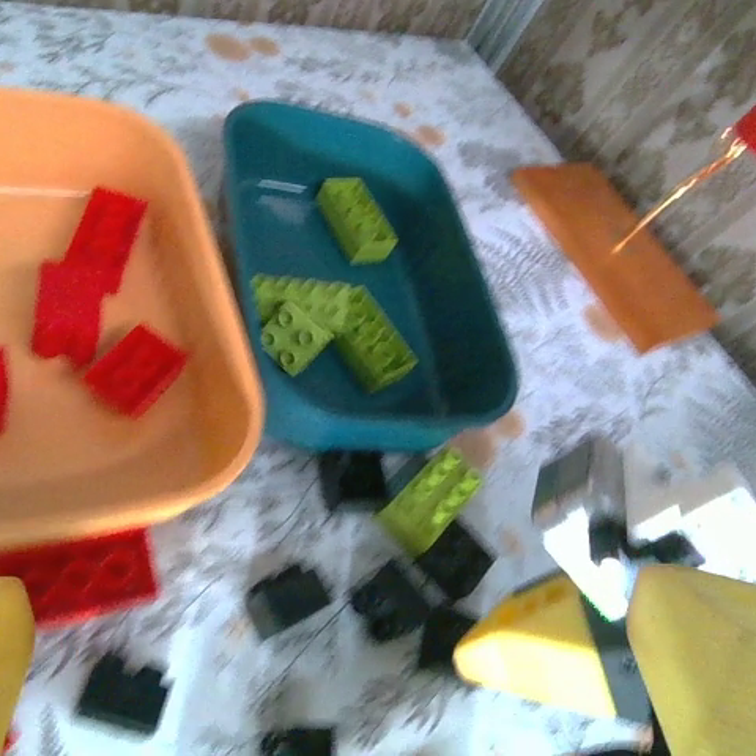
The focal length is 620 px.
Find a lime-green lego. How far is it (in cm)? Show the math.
Location: (355, 219)
Edges: (330, 178), (380, 260)
Size in the image = √((380 − 330)² + (260 − 178)²) = 96 px
True size ≈ 7.2 cm
Depth = focal length × true size / size in the image = 620 × 7.2 / 96 = 46.5 cm
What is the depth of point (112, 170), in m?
0.372
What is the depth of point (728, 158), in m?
0.498
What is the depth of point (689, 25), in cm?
59.5
